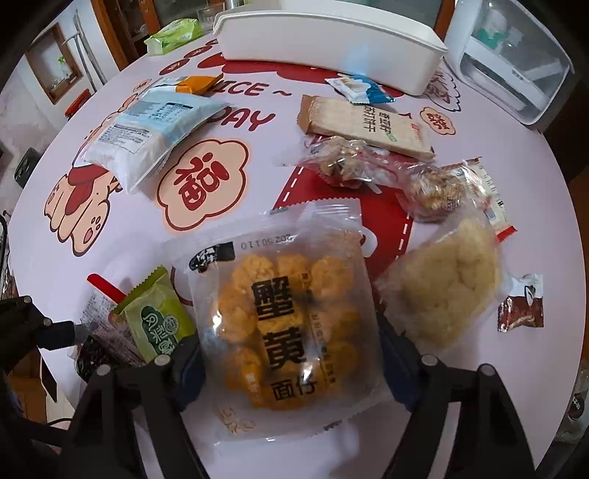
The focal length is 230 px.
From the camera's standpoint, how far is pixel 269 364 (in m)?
0.082

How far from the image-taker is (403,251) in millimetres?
139

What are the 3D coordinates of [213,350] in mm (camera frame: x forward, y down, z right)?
(86, 41, -35)

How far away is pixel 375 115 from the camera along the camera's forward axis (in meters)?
0.167

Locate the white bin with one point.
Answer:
[323,48]

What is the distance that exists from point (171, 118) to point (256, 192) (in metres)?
0.116

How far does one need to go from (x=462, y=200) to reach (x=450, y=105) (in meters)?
0.210

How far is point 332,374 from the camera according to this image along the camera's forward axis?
0.272 ft

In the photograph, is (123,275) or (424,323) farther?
(123,275)

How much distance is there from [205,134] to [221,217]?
0.097m

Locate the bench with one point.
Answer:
(515, 206)

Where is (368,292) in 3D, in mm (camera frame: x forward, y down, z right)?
(98, 17, 33)

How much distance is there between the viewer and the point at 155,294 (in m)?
0.115

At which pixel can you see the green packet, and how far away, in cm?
(158, 324), 10.7 cm

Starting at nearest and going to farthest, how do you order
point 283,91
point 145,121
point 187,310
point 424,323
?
point 424,323
point 187,310
point 145,121
point 283,91

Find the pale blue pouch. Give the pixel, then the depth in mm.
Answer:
(155, 128), 147 mm

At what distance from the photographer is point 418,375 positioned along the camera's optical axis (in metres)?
0.065

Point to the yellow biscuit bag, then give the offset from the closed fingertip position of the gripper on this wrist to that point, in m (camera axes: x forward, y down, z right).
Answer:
(280,316), offset (-0.041, -0.011, -0.007)

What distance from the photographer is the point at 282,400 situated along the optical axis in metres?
0.079

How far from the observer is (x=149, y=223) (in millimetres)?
148

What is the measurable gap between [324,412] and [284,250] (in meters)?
0.075
